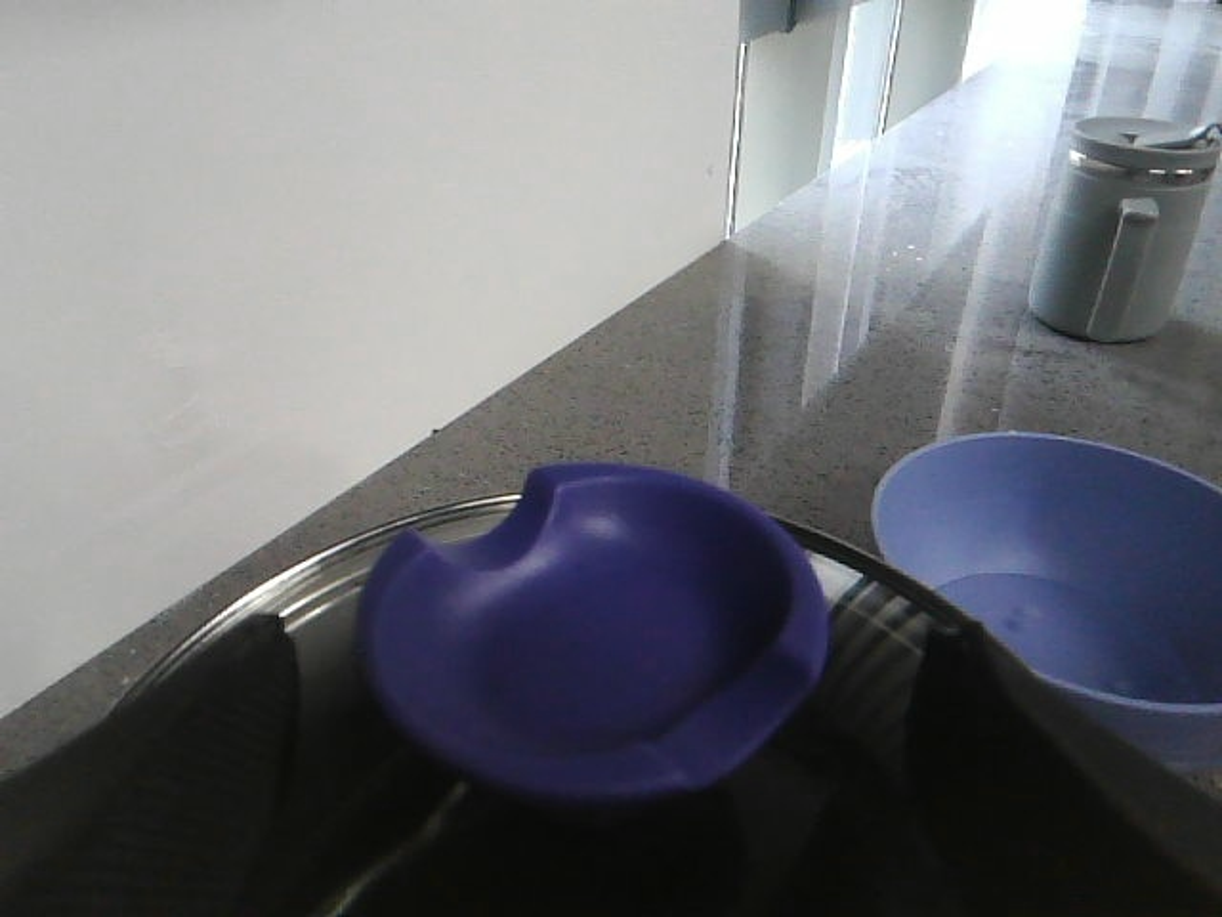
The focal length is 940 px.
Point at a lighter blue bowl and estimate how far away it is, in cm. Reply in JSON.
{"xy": [1079, 545], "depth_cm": 39.7}
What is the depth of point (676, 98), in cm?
61.6
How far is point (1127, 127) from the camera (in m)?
0.605
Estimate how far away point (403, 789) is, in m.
0.175
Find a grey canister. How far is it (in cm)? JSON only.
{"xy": [1131, 199], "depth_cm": 55.8}
